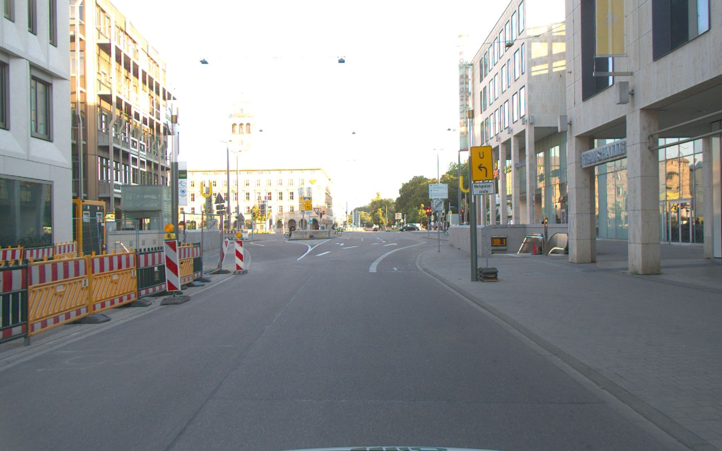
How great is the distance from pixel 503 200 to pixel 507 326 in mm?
53719

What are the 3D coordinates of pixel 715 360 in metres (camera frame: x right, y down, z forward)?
(3.73, 1.42, 6.50)

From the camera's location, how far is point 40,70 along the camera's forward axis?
20.0m

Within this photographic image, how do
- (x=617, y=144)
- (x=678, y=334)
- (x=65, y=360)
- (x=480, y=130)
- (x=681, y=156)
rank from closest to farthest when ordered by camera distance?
1. (x=65, y=360)
2. (x=678, y=334)
3. (x=617, y=144)
4. (x=681, y=156)
5. (x=480, y=130)

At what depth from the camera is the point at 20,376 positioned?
6429 millimetres

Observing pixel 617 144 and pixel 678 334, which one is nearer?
pixel 678 334

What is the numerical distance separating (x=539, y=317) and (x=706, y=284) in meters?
5.90

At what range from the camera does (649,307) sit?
10254 mm

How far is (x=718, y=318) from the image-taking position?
905 cm

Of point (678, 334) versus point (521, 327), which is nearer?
point (678, 334)

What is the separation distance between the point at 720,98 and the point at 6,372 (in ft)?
52.0

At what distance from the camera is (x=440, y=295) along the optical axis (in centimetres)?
1333

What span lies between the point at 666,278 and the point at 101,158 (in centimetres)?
4715

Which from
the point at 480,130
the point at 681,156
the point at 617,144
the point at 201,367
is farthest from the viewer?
the point at 480,130

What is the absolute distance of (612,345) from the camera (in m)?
7.50

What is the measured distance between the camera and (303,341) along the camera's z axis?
797 centimetres

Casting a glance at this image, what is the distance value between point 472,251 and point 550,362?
24.4 metres

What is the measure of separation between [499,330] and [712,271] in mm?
10109

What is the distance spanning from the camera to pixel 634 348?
7.22 metres

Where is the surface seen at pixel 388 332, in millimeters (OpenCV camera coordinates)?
(307, 1505, 8674)

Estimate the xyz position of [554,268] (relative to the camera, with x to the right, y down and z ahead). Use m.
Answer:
(5.97, 1.41, 19.36)

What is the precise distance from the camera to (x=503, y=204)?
6147 centimetres

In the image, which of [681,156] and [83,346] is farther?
[681,156]
